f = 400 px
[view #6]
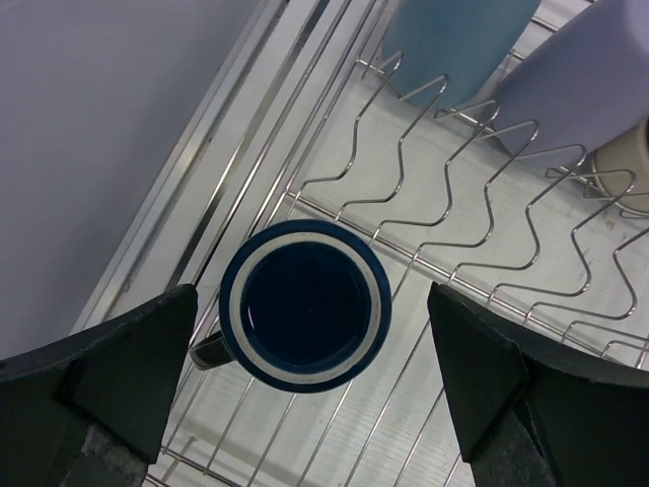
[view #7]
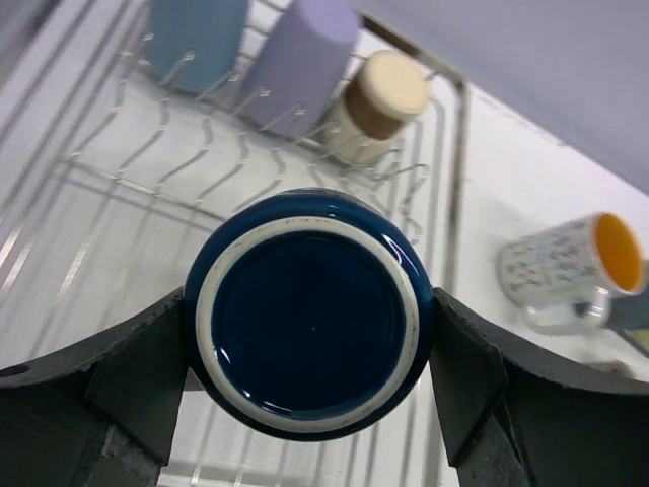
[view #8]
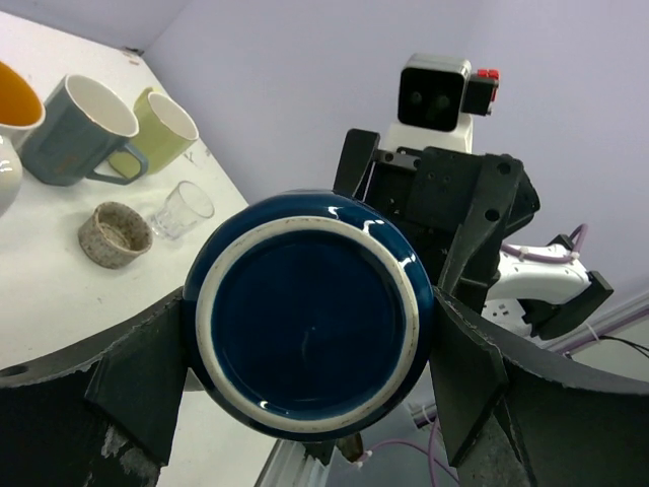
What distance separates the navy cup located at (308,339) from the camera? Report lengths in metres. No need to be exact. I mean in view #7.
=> about 0.12 meters
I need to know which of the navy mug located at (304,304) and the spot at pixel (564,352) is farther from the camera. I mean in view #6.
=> the navy mug located at (304,304)
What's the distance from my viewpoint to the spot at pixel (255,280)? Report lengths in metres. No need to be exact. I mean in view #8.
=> about 0.12 meters
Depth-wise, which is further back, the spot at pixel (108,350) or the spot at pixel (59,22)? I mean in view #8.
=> the spot at pixel (59,22)
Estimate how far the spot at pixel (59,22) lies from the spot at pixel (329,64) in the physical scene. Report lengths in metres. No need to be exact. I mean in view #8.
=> about 0.48 meters
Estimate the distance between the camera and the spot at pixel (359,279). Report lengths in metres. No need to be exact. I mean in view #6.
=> about 0.18 meters
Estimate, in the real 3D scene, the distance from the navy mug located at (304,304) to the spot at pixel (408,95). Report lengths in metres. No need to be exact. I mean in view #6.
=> about 0.17 meters
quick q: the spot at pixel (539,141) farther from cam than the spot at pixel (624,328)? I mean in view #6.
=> no
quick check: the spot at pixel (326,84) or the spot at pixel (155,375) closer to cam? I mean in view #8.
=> the spot at pixel (155,375)
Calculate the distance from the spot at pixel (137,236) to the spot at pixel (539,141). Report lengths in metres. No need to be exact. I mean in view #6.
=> about 0.28 meters
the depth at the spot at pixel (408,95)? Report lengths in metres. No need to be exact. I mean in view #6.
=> about 0.27 meters
